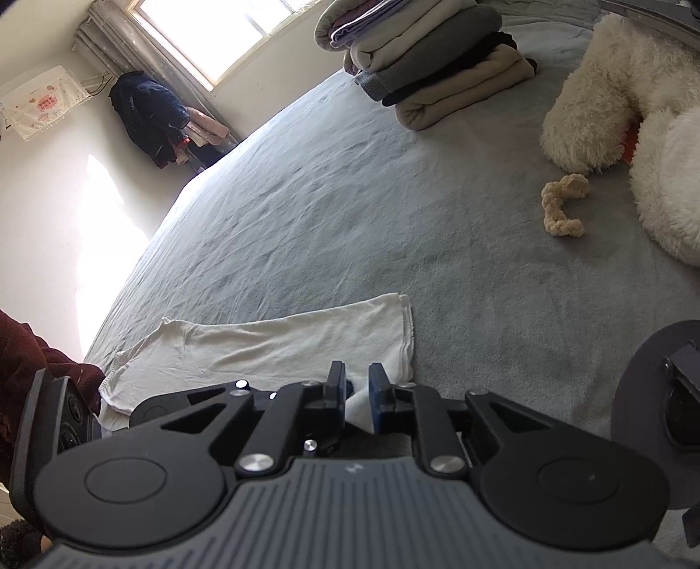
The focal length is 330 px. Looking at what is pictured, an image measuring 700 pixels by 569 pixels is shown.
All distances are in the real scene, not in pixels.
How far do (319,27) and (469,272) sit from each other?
1013 mm

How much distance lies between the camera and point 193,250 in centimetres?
75.4

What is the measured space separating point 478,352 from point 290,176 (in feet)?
1.738

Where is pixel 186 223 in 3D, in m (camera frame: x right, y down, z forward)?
(-0.622, -0.250, 1.093)

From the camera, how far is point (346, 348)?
229 mm

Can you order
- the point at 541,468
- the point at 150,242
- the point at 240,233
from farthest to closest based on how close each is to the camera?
the point at 150,242, the point at 240,233, the point at 541,468

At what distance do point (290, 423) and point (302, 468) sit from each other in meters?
0.019

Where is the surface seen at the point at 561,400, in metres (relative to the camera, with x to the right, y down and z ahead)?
(0.097, 0.051, 0.122)

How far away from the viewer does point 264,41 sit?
2.012m

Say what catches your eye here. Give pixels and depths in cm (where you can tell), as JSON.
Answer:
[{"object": "white garment", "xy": [285, 346], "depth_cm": 27.3}, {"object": "dark red sleeve", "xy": [31, 355]}, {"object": "grey bed sheet", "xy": [350, 197], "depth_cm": 37.9}]

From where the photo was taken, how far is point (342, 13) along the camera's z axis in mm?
732

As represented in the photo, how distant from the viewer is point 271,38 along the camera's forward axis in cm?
197.9

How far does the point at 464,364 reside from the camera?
0.549ft

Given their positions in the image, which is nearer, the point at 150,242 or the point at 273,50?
the point at 150,242

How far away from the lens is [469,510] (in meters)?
0.043

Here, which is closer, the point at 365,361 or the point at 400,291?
the point at 365,361

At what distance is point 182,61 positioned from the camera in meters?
2.069

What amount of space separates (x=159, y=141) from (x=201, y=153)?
0.451 meters
